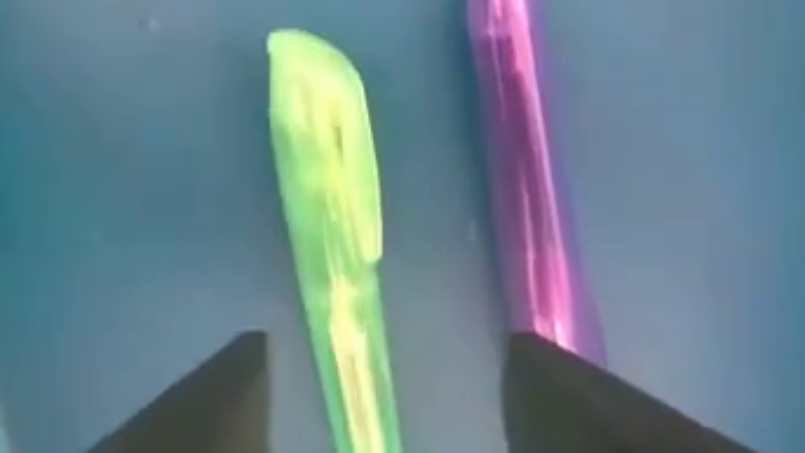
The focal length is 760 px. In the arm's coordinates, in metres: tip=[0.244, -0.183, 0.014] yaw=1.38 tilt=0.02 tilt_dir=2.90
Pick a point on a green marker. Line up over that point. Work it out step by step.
Green marker: at (341, 266)
Spot straight below the gripper: (382, 309)
Offset right in the image ≈ -0.007 m
Offset up in the image ≈ 0.009 m
Image right, in the arm's axes = (cos(yaw), sin(yaw)) = (cos(1.38), sin(1.38)) = (0.190, 0.982)
Image up, in the arm's axes = (-sin(yaw), cos(yaw)) = (-0.982, 0.190)
Move = offset right × image right + offset up × image up = -0.007 × (0.190, 0.982) + 0.009 × (-0.982, 0.190) = (-0.010, -0.005) m
Target = tip + move = (0.244, -0.183) + (-0.010, -0.005) = (0.234, -0.188) m
Distance to move = √((-0.010)² + (-0.005)²) = 0.011 m
Lined up already (within 0.02 m)? 0.011 < 0.02, so yes
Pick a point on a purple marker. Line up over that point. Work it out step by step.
Purple marker: at (524, 193)
Spot straight below the gripper: (382, 309)
Offset right in the image ≈ 0.022 m
Offset up in the image ≈ 0.019 m
Image right, in the arm's axes = (cos(yaw), sin(yaw)) = (cos(1.38), sin(1.38)) = (0.190, 0.982)
Image up, in the arm's axes = (-sin(yaw), cos(yaw)) = (-0.982, 0.190)
Move = offset right × image right + offset up × image up = 0.022 × (0.190, 0.982) + 0.019 × (-0.982, 0.190) = (-0.014, 0.025) m
Target = tip + move = (0.244, -0.183) + (-0.014, 0.025) = (0.230, -0.158) m
Distance to move = √((-0.014)² + 0.025²) = 0.029 m
Lined up already (within 0.02 m)? 0.029 ≥ 0.02, so no
